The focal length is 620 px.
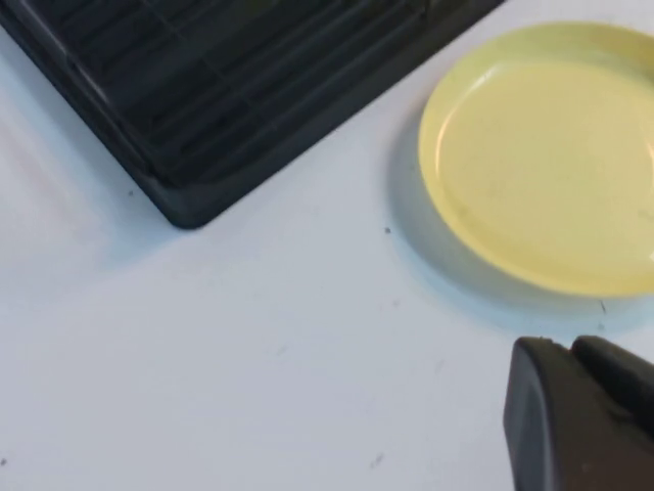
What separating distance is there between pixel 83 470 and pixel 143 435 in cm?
3.6

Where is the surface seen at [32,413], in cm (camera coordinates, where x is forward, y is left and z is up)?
(35.5, 16.4, -9.1)

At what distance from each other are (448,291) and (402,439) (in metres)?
0.09

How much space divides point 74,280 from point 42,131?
0.402 feet

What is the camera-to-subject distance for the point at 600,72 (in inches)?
15.80

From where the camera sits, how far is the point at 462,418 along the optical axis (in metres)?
0.32

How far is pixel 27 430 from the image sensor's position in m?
0.35

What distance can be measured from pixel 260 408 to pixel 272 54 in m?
0.23

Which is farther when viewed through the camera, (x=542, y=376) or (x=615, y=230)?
(x=615, y=230)

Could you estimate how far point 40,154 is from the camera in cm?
43.0

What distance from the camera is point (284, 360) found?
34.9 cm

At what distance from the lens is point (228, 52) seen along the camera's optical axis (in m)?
0.42

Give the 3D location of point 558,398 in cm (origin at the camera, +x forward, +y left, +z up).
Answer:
(9.0, -3.4, -2.1)

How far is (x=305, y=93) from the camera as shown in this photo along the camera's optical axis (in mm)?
402

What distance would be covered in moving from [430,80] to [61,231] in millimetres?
262

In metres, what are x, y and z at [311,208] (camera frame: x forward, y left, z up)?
(0.388, 0.006, 0.029)

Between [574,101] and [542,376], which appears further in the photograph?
[574,101]

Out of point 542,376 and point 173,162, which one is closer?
point 542,376

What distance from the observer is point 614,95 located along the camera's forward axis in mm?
393

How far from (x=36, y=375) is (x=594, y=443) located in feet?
1.15

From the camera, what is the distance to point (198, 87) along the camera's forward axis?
409 millimetres
